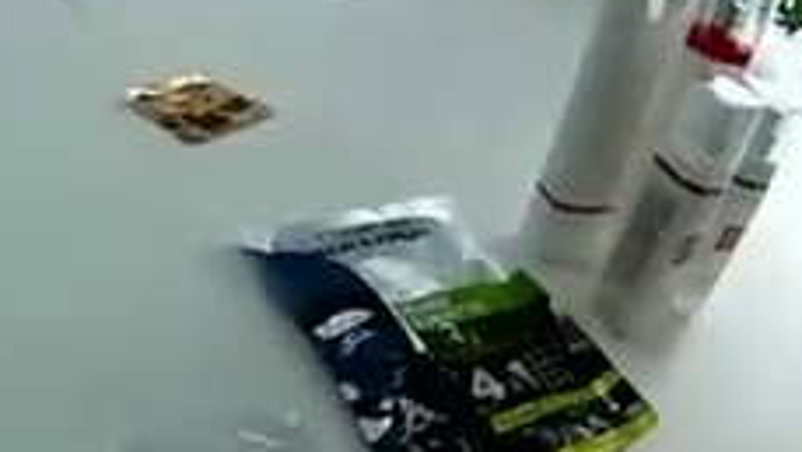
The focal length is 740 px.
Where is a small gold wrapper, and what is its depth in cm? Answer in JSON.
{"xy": [197, 106], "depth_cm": 41.2}
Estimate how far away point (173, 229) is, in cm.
32.3
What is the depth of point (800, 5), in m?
0.83
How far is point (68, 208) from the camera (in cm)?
32.3
